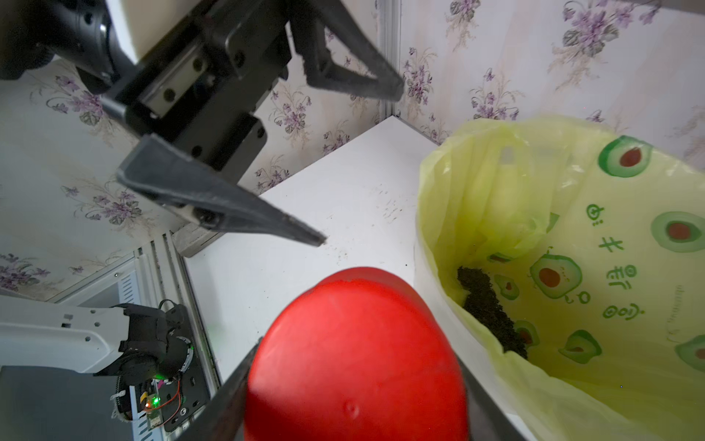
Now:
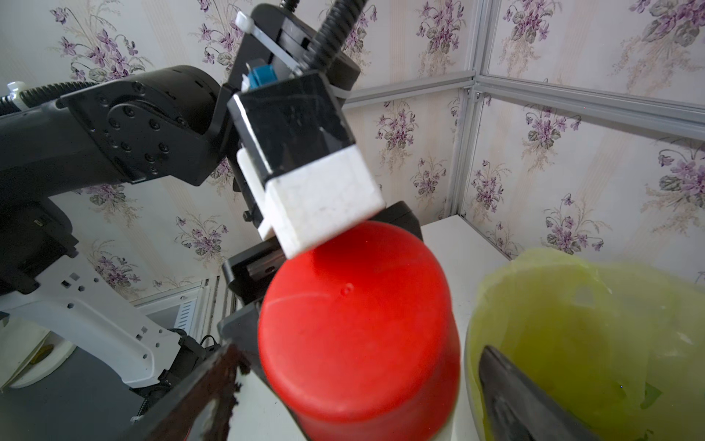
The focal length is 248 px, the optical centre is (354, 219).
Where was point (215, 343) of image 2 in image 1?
[175, 304]
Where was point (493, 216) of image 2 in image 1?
[425, 108]
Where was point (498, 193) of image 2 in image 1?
[428, 83]
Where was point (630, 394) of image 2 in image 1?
[539, 225]
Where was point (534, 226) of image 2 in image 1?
[462, 109]
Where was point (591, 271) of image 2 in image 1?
[512, 130]
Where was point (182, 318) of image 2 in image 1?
[126, 294]
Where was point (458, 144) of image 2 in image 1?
[382, 33]
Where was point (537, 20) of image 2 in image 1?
out of view
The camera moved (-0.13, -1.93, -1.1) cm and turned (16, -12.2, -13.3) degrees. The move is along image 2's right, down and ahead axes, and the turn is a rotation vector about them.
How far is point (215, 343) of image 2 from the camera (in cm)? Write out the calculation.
Match in image 1: (175, 304)
Lens distortion: small, but non-square pixels can throw off triangulation
Depth ≈ 52.9 cm
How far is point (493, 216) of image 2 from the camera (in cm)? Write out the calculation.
Match in image 1: (425, 108)
Lens distortion: small, but non-square pixels can throw off triangulation
Depth ≈ 71.6 cm
